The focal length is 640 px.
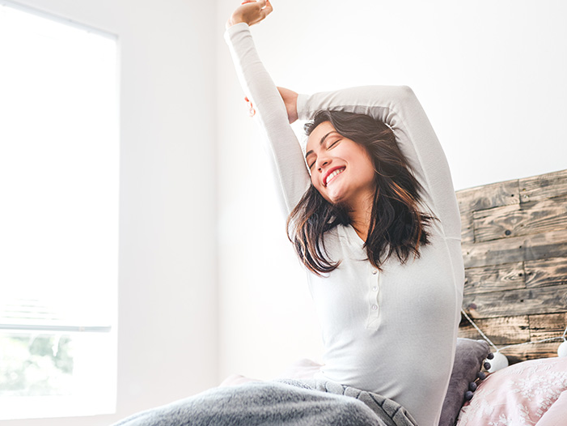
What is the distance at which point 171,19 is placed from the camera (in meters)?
3.22

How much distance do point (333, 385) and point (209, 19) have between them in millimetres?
2747

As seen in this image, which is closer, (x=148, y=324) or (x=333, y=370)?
(x=333, y=370)

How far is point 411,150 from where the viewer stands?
1.13 meters

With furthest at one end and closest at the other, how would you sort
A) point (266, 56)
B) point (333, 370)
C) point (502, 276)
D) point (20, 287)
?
point (266, 56), point (20, 287), point (502, 276), point (333, 370)

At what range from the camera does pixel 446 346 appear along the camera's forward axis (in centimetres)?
103

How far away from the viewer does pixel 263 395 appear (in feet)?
2.67

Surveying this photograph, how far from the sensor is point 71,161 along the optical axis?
280 centimetres

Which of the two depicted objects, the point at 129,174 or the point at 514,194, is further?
the point at 129,174

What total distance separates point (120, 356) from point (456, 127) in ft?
5.45

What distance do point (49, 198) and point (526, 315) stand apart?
6.30 ft

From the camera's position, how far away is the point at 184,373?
9.71ft

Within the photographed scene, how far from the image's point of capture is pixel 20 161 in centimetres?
266

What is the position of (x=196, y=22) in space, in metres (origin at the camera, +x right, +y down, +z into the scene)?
(-0.45, -0.99, 3.34)

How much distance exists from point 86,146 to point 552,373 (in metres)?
2.14

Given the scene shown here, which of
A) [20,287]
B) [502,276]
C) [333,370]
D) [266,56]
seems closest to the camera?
[333,370]

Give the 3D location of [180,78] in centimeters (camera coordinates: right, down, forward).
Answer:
(-51, -67, 322)

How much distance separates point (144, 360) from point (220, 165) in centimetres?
104

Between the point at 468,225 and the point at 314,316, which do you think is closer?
the point at 468,225

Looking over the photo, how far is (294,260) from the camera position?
280 centimetres

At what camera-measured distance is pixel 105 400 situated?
106 inches

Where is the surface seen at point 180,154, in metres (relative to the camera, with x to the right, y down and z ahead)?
(-0.50, -0.29, 3.15)

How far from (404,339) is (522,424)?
585mm
